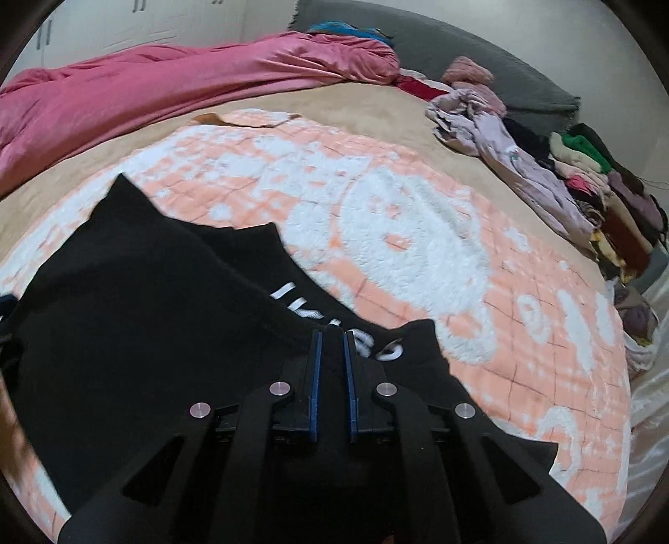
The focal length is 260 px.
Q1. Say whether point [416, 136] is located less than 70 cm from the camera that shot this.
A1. Yes.

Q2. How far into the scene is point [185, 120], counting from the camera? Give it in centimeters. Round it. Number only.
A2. 38

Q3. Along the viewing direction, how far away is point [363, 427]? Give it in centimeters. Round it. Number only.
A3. 6

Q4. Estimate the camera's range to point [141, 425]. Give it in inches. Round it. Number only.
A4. 3

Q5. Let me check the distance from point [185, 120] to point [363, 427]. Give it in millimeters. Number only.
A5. 555

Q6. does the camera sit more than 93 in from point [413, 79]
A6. No.

